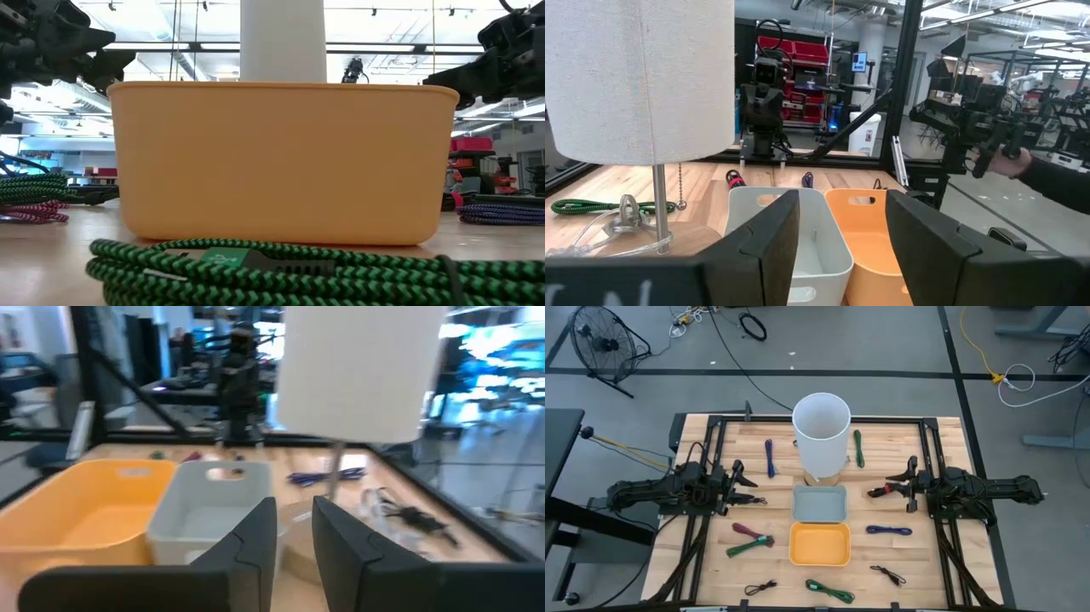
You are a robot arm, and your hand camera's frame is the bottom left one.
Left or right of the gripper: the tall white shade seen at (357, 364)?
Right.

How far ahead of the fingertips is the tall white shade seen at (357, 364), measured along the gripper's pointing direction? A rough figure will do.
0.15 m.

